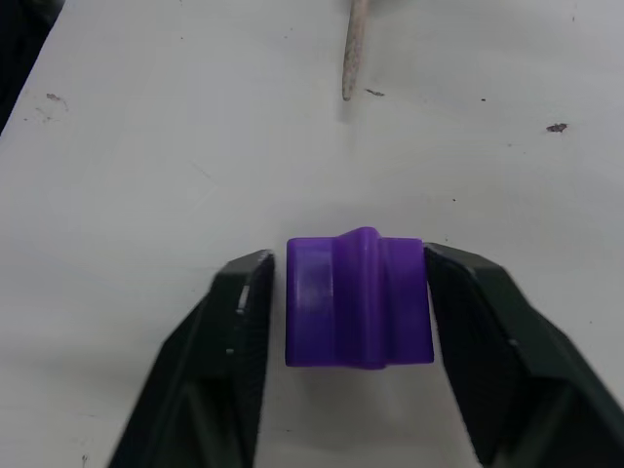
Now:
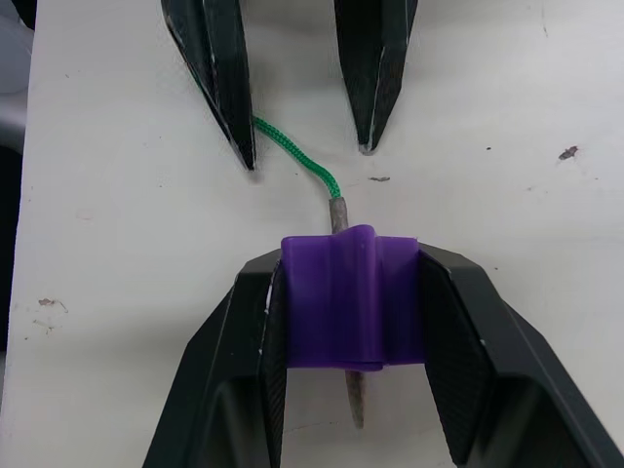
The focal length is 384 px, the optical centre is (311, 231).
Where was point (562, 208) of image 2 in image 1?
[534, 171]
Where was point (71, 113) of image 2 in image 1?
out of view
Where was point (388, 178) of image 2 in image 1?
[383, 95]
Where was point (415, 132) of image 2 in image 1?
[419, 65]
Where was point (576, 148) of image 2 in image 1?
[566, 126]
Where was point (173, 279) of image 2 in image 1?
[160, 114]
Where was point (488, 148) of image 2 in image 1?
[482, 99]
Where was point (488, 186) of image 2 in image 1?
[471, 130]
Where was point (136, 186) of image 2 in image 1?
[158, 32]
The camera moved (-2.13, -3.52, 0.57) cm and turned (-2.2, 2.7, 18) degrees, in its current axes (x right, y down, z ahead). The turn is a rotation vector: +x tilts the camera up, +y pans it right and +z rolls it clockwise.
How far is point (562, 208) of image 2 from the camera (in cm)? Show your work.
Same point in image 1: (534, 171)
Lens distortion: small
Corrected for the turn = (534, 171) rotated by (2.2, -2.7, -18) degrees = (482, 95)
Disparity in y = 95 - 208 = -113 px
Pixels from centre = 95 - 231 = -136 px
Depth = (focal length × move down - pixels from centre × move ahead) / disparity = (384 × (-3.52) - (-136) × 0.57) / (-113) = (-1351.68 - (-77.52)) / (-113) = -1274.16 / (-113) = 11.3 cm
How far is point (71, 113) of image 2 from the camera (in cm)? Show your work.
Same point in image 1: out of view, so can't triangulate
Estimated depth ≈ 11.2 cm
